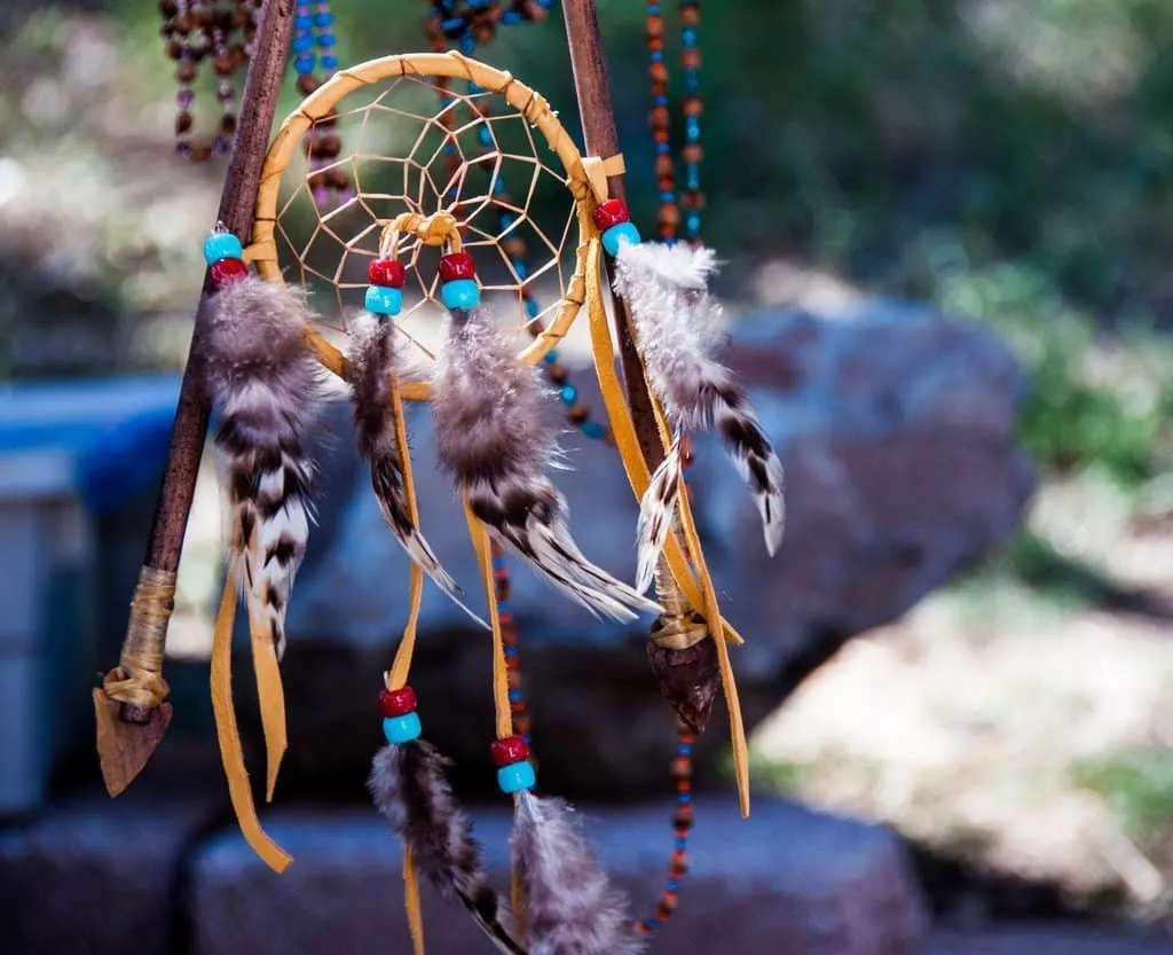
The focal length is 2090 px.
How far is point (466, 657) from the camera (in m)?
0.735
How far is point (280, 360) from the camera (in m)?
0.497
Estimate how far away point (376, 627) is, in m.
0.731
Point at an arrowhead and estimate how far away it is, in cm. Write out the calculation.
Pixel: (126, 737)
Edge pixels: (113, 796), (132, 709)
Span in pixels = sqrt((132 - 113)**2 + (796 - 709)**2) = 89 px
True span ~ 2.2 cm
Distance = focal length * true span / span in pixels = 2090 * 2.2 / 89 = 51.7 cm
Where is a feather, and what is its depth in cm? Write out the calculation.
Pixel: (260, 435)
Edge pixels: (250, 276), (278, 657)
Span in pixels = sqrt((278 - 250)**2 + (657 - 276)**2) = 382 px
True span ~ 9.1 cm
Distance = focal length * true span / span in pixels = 2090 * 9.1 / 382 = 49.8 cm
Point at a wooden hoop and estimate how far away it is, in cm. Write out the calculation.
Pixel: (446, 70)
Edge pixels: (267, 153), (591, 204)
Span in pixels = sqrt((591 - 267)**2 + (204 - 153)**2) = 328 px
True span ~ 8.1 cm
Distance = focal length * true span / span in pixels = 2090 * 8.1 / 328 = 51.6 cm
